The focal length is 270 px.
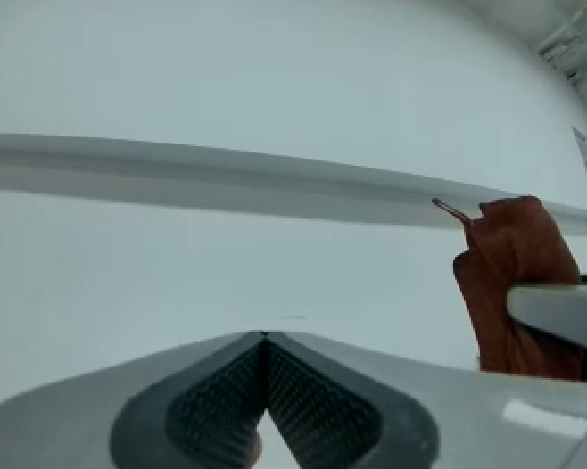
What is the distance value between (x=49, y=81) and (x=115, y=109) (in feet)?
0.933

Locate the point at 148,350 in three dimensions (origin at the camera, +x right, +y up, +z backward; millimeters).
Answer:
(-418, -359, -715)

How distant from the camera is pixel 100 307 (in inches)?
26.87

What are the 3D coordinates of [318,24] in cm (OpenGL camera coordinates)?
(12.6, 86.1, -91.3)

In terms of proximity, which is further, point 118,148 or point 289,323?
point 289,323

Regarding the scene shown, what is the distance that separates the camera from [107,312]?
2.255 ft

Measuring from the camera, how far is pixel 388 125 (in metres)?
0.902

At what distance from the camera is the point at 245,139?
0.726m

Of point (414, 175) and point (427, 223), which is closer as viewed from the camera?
point (414, 175)

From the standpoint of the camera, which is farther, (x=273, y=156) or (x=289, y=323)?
(x=289, y=323)

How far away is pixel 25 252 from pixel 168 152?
57.8cm

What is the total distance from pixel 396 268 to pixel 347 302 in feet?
0.777

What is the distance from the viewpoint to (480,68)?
1252mm

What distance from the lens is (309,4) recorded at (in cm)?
92.4

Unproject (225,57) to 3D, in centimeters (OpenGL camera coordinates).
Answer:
(-21.6, 58.4, -75.3)

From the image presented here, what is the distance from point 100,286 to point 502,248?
90.0 cm

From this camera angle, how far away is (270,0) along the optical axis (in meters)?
0.864

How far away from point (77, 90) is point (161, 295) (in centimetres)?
68.8

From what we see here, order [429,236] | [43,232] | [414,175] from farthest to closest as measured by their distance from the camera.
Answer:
[429,236]
[414,175]
[43,232]

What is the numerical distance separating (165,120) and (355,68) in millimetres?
738

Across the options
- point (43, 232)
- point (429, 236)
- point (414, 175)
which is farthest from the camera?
point (429, 236)

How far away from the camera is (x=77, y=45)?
23.43 inches

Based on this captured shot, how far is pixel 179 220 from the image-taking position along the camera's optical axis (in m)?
0.787
